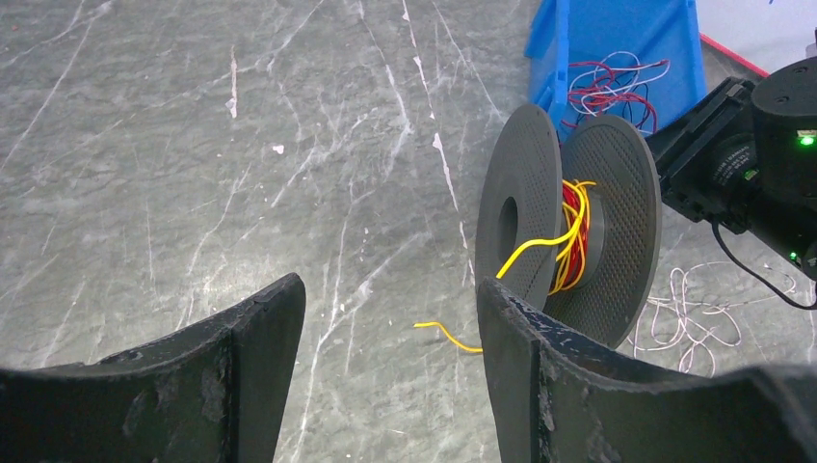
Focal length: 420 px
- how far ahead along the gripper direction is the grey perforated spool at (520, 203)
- Approx. 0.129 m
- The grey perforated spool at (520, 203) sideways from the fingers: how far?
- 0.087 m to the right
